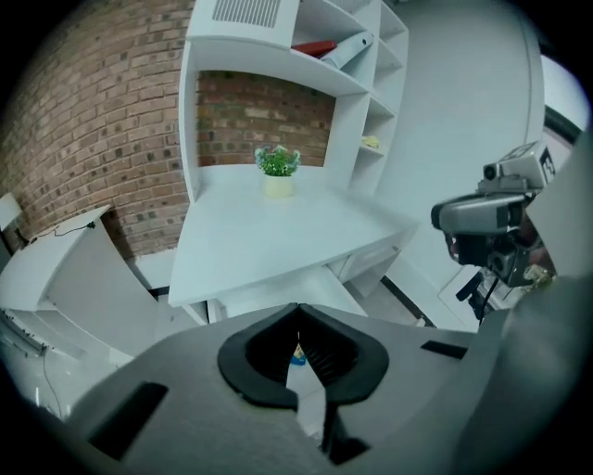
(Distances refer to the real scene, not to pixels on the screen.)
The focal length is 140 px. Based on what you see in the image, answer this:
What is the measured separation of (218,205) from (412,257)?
1281 mm

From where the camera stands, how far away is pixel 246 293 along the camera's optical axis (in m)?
0.36

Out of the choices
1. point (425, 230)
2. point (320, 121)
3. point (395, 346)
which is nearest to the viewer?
point (395, 346)

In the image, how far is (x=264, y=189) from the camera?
0.51m

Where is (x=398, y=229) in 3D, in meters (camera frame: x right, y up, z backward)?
(0.387, 0.021, -0.458)

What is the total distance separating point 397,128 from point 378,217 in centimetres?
88.1

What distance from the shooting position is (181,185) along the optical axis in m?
0.57

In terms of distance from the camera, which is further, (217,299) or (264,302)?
(264,302)

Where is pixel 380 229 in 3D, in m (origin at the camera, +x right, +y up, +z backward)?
(0.283, 0.019, -0.430)

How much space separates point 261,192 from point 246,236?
28.8cm

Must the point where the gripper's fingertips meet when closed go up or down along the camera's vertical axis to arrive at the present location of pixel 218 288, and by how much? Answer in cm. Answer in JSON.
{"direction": "down", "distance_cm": 3.1}

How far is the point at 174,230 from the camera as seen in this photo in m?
0.67

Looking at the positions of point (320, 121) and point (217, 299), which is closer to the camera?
point (217, 299)

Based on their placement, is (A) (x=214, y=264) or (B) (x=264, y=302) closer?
(A) (x=214, y=264)

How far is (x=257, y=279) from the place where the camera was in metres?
0.22

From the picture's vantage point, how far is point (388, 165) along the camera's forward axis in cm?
91.4

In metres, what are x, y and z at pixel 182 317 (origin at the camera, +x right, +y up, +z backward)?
(-0.736, -0.535, -0.677)

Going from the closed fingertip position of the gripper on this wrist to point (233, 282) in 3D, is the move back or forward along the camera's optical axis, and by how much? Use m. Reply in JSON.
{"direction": "forward", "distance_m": 0.099}

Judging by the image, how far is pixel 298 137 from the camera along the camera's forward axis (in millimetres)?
717

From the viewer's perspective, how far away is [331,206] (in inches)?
20.30

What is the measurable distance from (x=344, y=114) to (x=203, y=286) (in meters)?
0.90

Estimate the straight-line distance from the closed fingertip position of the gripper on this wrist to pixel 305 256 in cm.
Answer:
17.2

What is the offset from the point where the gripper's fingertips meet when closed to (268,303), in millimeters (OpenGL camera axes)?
(-90, -149, -273)

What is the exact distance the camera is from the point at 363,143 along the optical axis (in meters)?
0.61

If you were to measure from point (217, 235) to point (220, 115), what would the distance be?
2.001 ft

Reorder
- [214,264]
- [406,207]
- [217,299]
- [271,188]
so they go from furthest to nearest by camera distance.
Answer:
[406,207] → [271,188] → [217,299] → [214,264]

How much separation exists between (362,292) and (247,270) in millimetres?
1143
